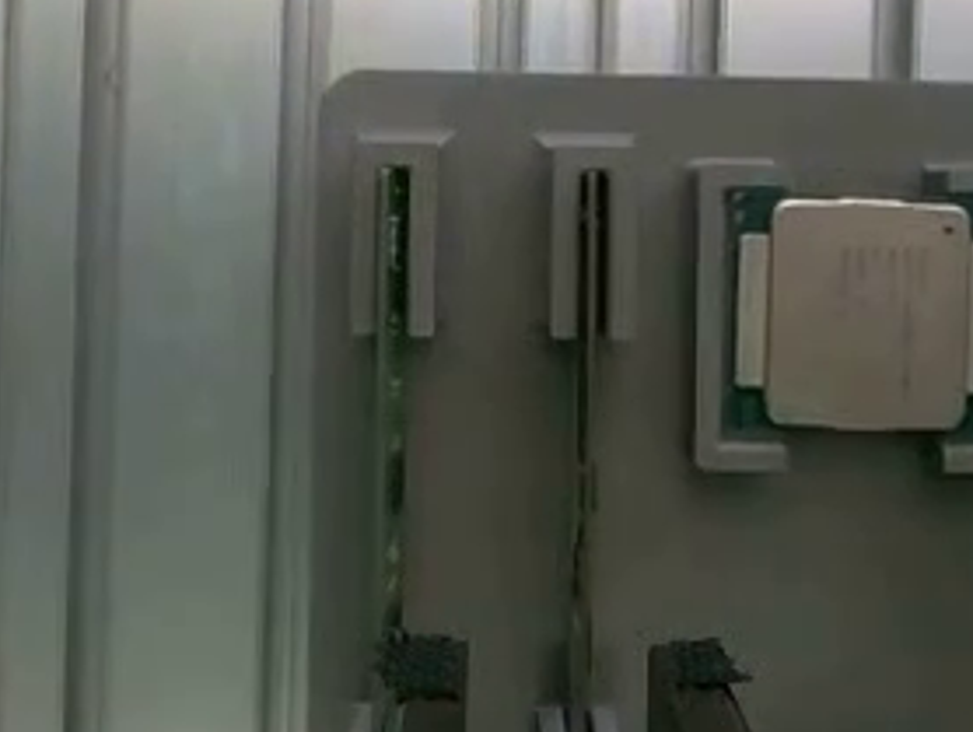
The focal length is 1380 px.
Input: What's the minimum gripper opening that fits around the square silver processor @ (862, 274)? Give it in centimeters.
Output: 3.8 cm
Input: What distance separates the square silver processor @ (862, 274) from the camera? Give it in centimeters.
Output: 25.8 cm
